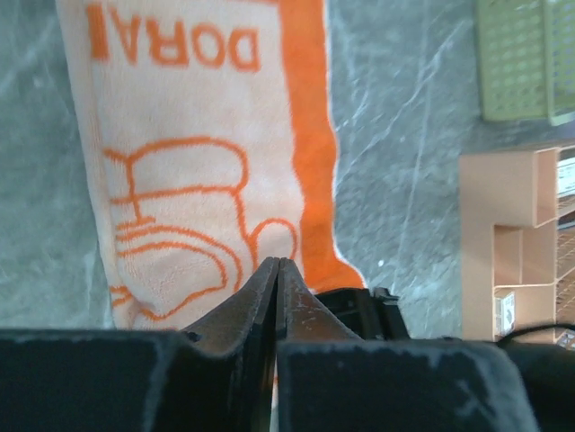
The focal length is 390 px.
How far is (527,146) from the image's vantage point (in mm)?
491

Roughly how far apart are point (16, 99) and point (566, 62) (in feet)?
2.249

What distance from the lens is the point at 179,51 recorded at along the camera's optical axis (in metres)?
0.237

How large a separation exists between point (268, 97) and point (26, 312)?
0.201 meters

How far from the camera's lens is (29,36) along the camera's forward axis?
0.210 m

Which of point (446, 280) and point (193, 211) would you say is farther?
point (446, 280)

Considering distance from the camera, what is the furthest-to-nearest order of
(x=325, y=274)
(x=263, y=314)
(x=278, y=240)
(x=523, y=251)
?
(x=523, y=251)
(x=325, y=274)
(x=278, y=240)
(x=263, y=314)

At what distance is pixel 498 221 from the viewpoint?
1.465 ft

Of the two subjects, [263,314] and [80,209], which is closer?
[263,314]

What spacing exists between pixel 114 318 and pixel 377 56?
0.321 m

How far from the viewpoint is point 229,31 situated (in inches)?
10.05

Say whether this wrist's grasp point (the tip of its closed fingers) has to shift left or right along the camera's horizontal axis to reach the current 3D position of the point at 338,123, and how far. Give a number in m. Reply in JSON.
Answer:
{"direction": "right", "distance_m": 0.049}

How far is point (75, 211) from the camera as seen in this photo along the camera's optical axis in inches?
9.02

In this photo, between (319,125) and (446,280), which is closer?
(319,125)

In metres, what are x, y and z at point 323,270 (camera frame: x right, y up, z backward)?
(0.031, -0.046, -0.325)

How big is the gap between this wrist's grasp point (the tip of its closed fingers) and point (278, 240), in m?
0.143

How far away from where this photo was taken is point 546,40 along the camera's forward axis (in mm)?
420

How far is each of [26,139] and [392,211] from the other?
1.045ft

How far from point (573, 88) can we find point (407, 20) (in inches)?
13.66

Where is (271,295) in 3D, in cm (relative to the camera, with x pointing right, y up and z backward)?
(-0.4, -2.1, -10.2)

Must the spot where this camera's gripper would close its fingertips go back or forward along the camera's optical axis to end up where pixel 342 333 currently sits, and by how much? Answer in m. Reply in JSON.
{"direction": "back", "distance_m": 0.072}

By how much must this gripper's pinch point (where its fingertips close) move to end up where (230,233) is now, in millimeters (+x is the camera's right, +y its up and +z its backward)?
(-36, 6, -116)

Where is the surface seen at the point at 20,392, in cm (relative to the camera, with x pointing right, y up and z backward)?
(-2.1, -1.4, -3.1)

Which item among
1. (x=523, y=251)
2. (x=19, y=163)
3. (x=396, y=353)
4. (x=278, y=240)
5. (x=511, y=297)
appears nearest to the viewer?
(x=396, y=353)

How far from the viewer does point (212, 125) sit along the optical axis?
0.254 metres

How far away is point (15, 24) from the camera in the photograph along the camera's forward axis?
0.206 meters

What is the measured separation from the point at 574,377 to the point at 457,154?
1.118 ft
